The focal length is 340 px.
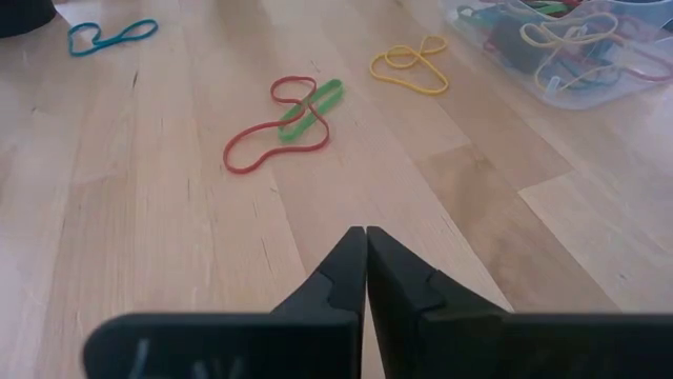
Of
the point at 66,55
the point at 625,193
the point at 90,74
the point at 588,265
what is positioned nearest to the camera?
the point at 588,265

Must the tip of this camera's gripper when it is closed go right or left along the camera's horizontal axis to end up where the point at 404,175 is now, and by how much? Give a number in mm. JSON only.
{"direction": "right", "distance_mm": 36}

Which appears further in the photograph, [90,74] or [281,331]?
[90,74]

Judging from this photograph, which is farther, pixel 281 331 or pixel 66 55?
pixel 66 55

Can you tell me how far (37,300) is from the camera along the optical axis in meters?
0.194

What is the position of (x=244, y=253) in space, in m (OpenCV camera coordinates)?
(-0.055, 0.038, 0.205)

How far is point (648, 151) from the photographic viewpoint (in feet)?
0.767

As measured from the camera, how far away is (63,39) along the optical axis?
1.305 ft

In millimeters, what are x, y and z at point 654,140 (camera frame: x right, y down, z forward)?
(225, -35, 240)

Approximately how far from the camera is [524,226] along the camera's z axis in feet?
0.666

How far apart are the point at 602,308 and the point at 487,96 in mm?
177

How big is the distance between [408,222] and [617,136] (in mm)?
173

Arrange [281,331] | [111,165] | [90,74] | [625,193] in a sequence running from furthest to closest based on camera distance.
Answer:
[90,74] → [111,165] → [625,193] → [281,331]

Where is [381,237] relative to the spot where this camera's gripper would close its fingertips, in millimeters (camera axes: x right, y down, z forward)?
(2, -5, -12)

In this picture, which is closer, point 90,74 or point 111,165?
point 111,165

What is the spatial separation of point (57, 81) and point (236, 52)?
181 mm

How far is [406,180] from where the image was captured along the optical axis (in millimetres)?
231

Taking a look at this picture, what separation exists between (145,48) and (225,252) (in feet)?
0.947

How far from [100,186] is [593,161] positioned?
347 mm

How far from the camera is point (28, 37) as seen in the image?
40.8 centimetres

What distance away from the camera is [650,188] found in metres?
0.215

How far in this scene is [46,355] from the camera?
174 mm

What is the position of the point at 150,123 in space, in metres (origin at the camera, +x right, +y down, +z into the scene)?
(-0.157, -0.056, 0.288)

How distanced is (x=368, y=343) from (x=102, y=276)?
0.159 metres

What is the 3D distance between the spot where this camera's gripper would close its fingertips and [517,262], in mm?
123

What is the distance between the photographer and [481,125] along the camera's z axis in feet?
0.855

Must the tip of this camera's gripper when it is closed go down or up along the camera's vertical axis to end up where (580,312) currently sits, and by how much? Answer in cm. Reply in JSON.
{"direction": "down", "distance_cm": 4.3}
